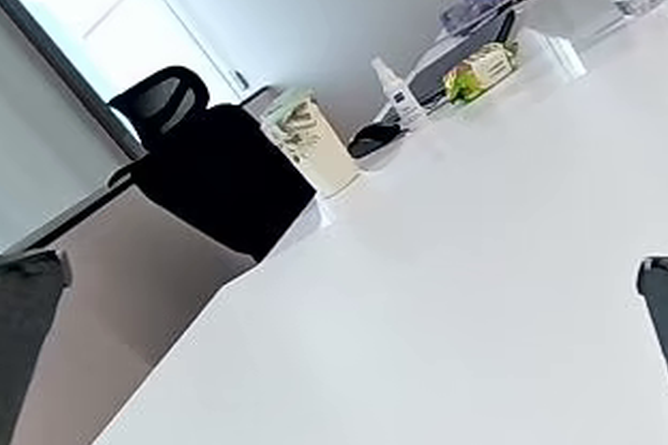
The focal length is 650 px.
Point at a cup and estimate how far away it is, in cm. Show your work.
Pixel: (294, 123)
Endpoints: (289, 158), (332, 130)
Size in the image = √((332 - 289)² + (158 - 130)²) = 51 px
Real size ≈ 7.5 cm
Depth = focal length · real size / size in the image = 650 · 7.5 / 51 = 95.6 cm
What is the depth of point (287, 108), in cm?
90.8
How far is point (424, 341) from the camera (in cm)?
40.3
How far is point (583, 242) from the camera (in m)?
0.379
